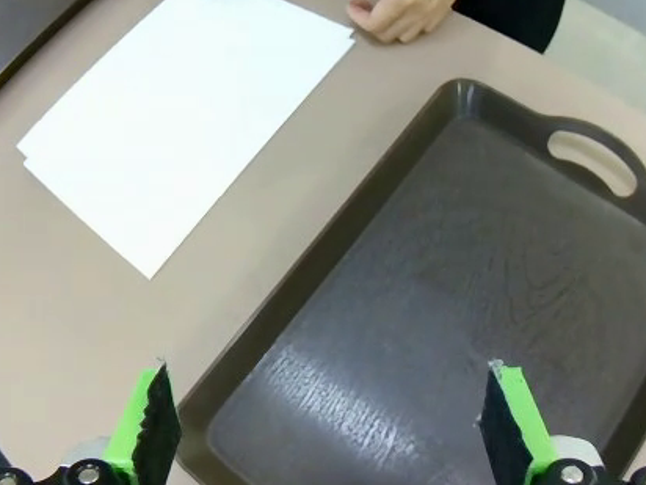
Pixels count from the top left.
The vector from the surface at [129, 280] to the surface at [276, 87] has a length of 223 millimetres.
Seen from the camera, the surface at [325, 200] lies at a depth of 470 millimetres.
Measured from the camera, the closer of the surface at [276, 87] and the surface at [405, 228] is the surface at [405, 228].
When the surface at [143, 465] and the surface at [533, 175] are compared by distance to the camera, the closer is the surface at [143, 465].
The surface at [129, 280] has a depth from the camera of 468 millimetres.
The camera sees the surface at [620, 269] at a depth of 408 millimetres.
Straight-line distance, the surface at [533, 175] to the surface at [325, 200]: 176 millimetres.
